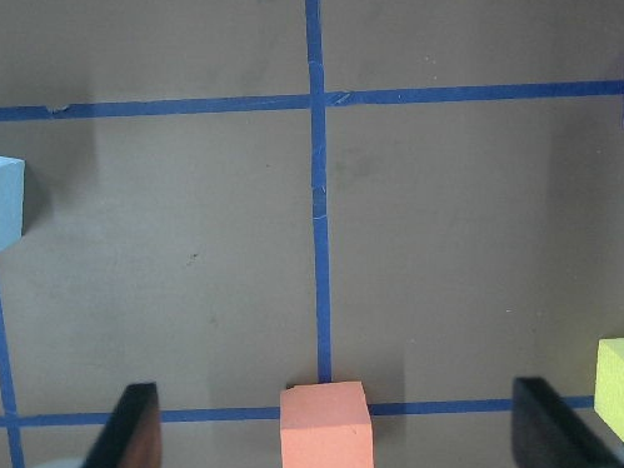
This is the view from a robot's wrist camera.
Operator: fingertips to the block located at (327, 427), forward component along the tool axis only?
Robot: The block located at (327, 427): 8.3 inches.
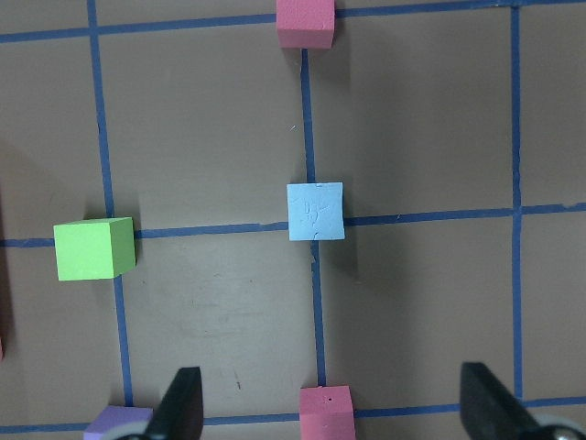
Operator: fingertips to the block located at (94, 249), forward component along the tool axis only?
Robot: The block located at (94, 249): 11.3 inches.
